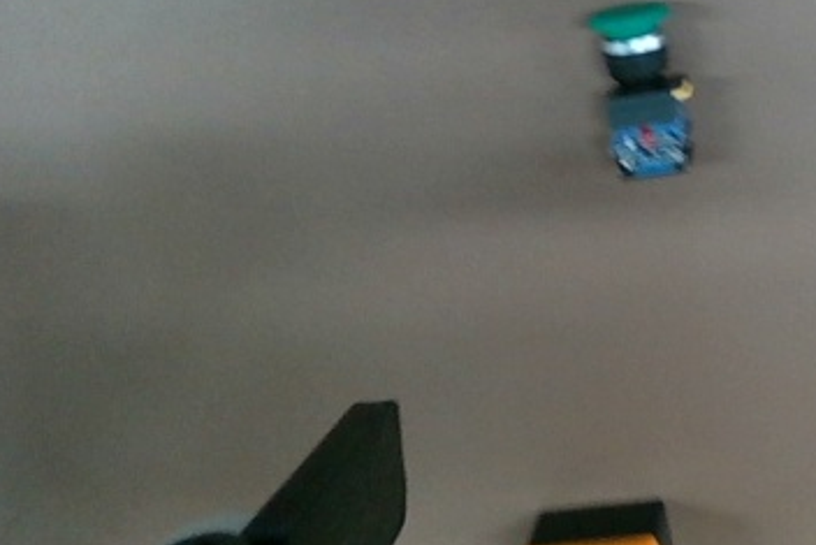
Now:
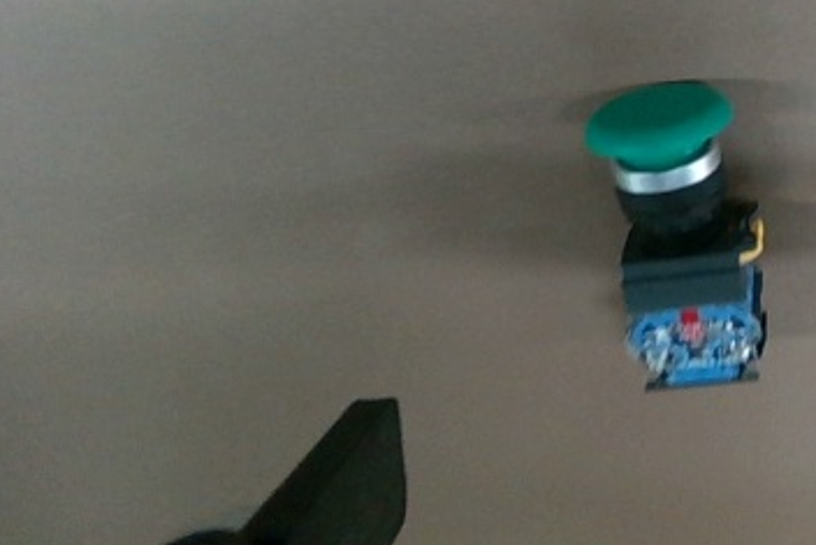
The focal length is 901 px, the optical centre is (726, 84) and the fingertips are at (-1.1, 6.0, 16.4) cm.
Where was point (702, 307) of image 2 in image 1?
[654, 126]
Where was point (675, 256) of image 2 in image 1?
[637, 92]
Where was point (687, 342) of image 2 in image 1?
[645, 148]
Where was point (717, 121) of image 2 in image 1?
[663, 14]
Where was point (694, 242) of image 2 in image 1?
[649, 84]
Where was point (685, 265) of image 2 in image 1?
[643, 98]
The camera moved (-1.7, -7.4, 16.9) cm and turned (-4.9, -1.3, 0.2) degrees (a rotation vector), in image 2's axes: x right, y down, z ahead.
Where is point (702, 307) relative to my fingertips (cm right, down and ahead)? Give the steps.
Same point in image 1: (654, 126)
Lens distortion: small
With the camera's turn undone = (654, 126) rotated by (4.9, 1.3, -0.2) degrees = (675, 49)
Shift in y = 49 - 307 = -258 px
Pixels from centre = 49 - 84 = -35 px
Depth = (focal length * move down - pixels from centre * move ahead) / shift = (901 * (-7.4) - (-35) * 16.9) / (-258) = (-6667.4 - (-591.5)) / (-258) = -6075.9 / (-258) = 23.5 cm
Right of the camera = (x - centre x) * depth / focal length = (702 - 726) * 23.5 / 901 = -0.6 cm
Down from the camera = (y - centre y) * depth / focal length = (307 - 84) * 23.5 / 901 = 5.8 cm
From the fingertips = (right, down, depth) - fingertips = (-0.6, 5.8, 23.5) - (-1.1, 6.0, 16.4) = (0.5, -0.2, 7.1) cm
Between the fingers? no
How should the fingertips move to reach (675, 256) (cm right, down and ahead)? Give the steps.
Same point in image 1: (637, 92)
Lens distortion: small
With the camera's turn undone = (637, 92) rotated by (4.9, 1.3, -0.2) degrees = (657, 15)
Shift in y = 15 - 256 = -241 px
Pixels from centre = 15 - 84 = -69 px
Depth = (focal length * move down - pixels from centre * move ahead) / shift = (901 * (-7.4) - (-69) * 16.9) / (-241) = (-6667.4 - (-1166.1)) / (-241) = -5501.3 / (-241) = 22.8 cm
Right of the camera = (x - centre x) * depth / focal length = (675 - 726) * 22.8 / 901 = -1.3 cm
Down from the camera = (y - centre y) * depth / focal length = (256 - 84) * 22.8 / 901 = 4.4 cm
From the fingertips = (right, down, depth) - fingertips = (-1.3, 4.4, 22.8) - (-1.1, 6.0, 16.4) = (-0.2, -1.6, 6.4) cm
Between the fingers? no
